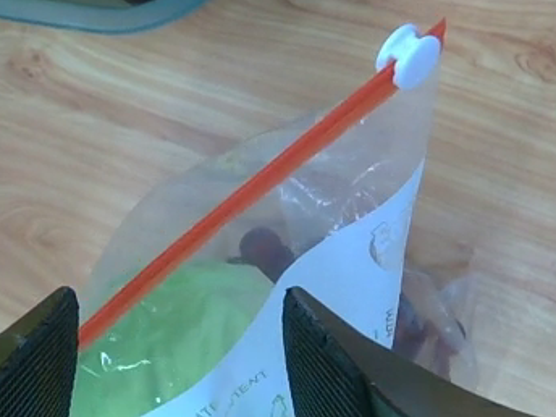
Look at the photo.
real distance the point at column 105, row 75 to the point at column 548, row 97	24.1 centimeters
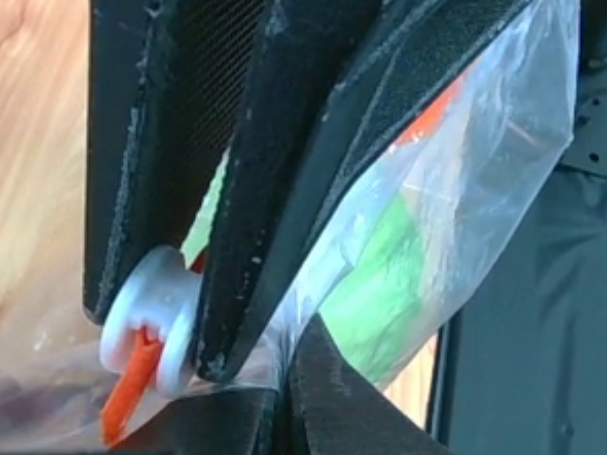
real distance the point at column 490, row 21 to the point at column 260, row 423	5.6 centimeters
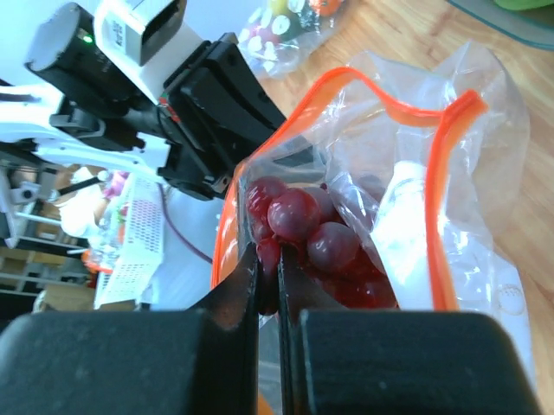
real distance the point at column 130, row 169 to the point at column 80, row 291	380.6 centimeters
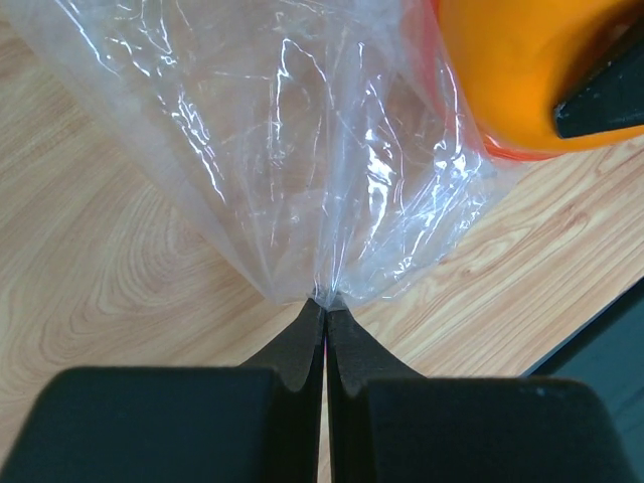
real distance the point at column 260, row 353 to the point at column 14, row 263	13.5 centimeters
